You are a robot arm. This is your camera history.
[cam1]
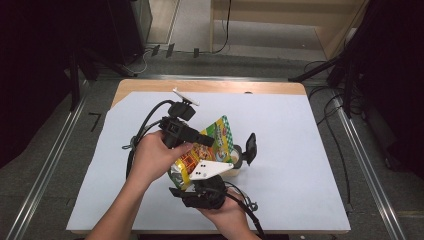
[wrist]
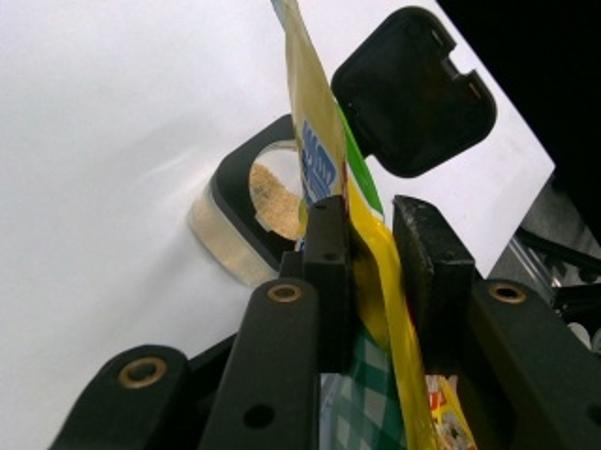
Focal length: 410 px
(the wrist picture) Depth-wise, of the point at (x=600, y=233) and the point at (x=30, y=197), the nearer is the point at (x=30, y=197).
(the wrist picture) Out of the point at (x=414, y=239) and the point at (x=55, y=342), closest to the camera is the point at (x=414, y=239).
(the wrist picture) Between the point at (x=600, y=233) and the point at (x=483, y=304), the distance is 161.4 cm.
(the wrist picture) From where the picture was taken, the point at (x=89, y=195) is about 25.2 cm away.
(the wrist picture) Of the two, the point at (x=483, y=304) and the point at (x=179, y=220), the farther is the point at (x=179, y=220).
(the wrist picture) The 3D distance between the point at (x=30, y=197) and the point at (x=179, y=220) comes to 8.1 cm.
